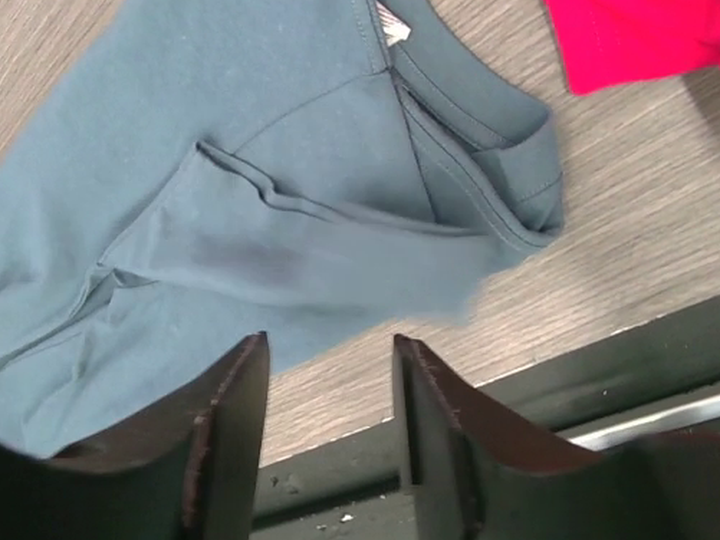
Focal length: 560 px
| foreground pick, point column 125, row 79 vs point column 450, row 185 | Point column 450, row 185 |
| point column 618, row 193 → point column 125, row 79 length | 27.4 centimetres |
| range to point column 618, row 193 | 24.8 centimetres |
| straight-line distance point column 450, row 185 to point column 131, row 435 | 21.0 centimetres |
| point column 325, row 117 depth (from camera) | 28.5 centimetres |
